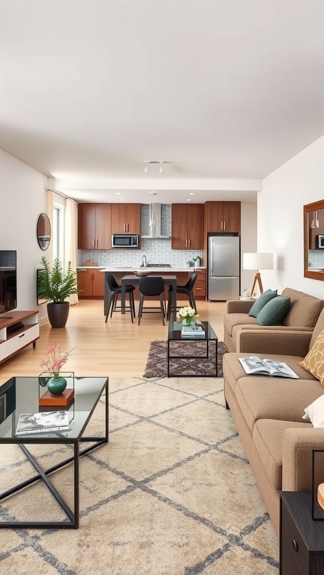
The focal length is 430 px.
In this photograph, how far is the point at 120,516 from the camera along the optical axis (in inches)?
78.4

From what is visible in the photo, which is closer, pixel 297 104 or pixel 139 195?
pixel 297 104

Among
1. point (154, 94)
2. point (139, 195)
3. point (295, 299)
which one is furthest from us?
point (139, 195)

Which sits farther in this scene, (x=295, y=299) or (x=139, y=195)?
(x=139, y=195)

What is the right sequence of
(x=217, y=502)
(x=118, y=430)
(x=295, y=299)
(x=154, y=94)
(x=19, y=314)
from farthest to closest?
(x=19, y=314)
(x=295, y=299)
(x=154, y=94)
(x=118, y=430)
(x=217, y=502)

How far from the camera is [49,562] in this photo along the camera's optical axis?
5.57 feet

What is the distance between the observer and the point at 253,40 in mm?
2602

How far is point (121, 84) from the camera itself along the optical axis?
10.8 feet

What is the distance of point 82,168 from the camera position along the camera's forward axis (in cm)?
667

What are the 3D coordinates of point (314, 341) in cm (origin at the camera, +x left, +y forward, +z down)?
(-114, 327, 41)

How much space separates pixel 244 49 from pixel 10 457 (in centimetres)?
289

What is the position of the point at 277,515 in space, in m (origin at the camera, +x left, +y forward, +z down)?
(-0.46, 1.72, 0.91)

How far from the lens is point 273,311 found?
427 centimetres

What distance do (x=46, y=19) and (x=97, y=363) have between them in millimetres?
3322

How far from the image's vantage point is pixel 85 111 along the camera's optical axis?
12.9ft

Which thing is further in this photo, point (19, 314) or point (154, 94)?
point (19, 314)

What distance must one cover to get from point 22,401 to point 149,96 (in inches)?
101

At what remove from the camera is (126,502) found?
211 centimetres

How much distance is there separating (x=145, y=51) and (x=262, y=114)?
161 centimetres

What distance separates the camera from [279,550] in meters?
1.65

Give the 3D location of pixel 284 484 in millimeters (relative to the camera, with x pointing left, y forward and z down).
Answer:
(-453, 1607, 732)

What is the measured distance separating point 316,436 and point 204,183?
654cm

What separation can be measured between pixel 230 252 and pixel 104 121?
20.9ft
